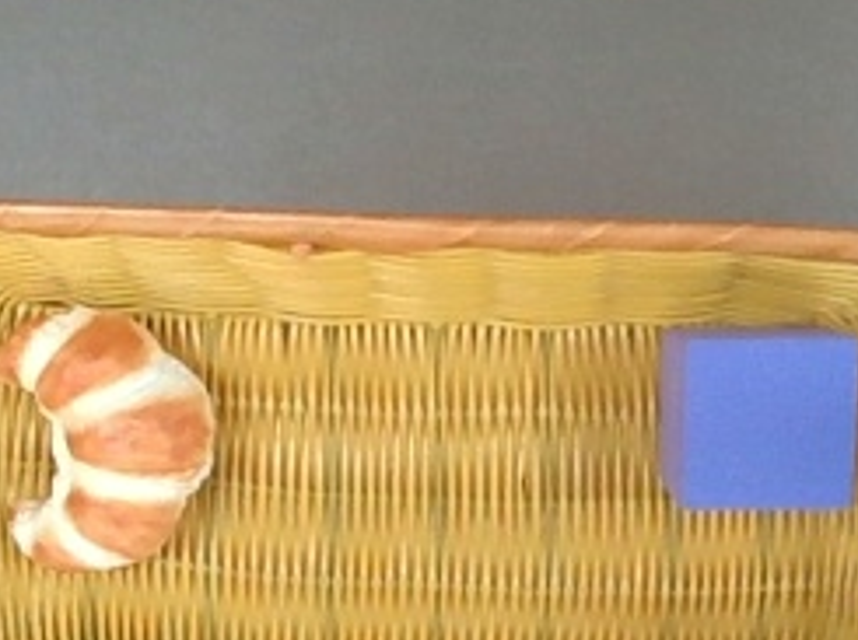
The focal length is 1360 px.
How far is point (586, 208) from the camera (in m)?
0.53
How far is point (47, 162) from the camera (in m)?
0.53
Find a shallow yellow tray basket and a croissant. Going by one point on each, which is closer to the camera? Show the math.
Shallow yellow tray basket: pixel (432, 554), depth ≈ 54.3 cm
Croissant: pixel (127, 407), depth ≈ 48.8 cm
Compare the depths: 48.8 < 54.3
Closer to the camera: croissant
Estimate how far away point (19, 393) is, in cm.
53.3
